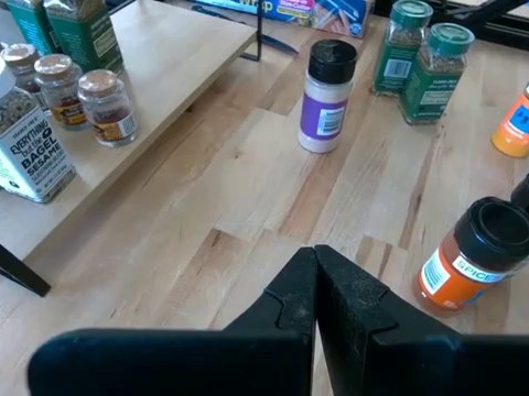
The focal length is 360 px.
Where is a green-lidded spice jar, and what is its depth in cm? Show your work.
Location: (440, 62)
Edges: (414, 63), (456, 85)
Size in the image = √((456 − 414)² + (85 − 63)²) = 47 px
Actual size ≈ 5.2 cm
Distance from the camera = focal length × actual size ÷ size in the image = 360 × 5.2 ÷ 47 = 39.8 cm
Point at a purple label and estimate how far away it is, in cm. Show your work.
Location: (322, 114)
Edges: (302, 114), (343, 121)
Size in the image = √((343 − 302)² + (121 − 114)²) = 42 px
Actual size ≈ 4.4 cm
Distance from the camera = focal length × actual size ÷ size in the image = 360 × 4.4 ÷ 42 = 37.7 cm
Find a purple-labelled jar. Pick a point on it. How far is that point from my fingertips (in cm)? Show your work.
Where the fingertips would meet: pixel (309, 263), depth ≈ 11.0 cm
Purple-labelled jar: pixel (334, 54), depth ≈ 32.8 cm
Ahead = object depth − fingertip depth = 32.8 − 11.0 = 21.8 cm
Right of the fingertips ≈ 4.3 cm
Down from the fingertips ≈ -15.5 cm
Total distance = √(ahead² + right² + down²) = √(21.8² + 4.3² + (-15.5)²) = 27.1 cm
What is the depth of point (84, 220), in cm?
33.6
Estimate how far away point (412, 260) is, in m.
0.33
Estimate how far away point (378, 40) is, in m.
0.57
